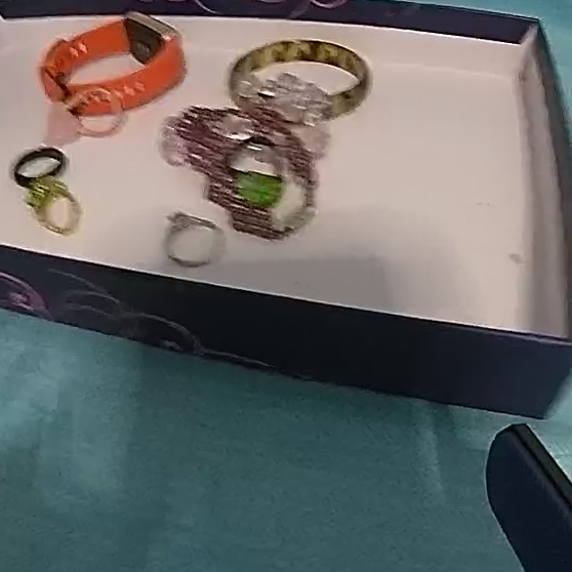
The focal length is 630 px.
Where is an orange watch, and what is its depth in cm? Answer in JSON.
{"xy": [154, 42], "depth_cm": 27.7}
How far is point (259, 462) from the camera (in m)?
0.147
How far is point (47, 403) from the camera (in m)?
0.165
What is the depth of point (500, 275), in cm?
18.0
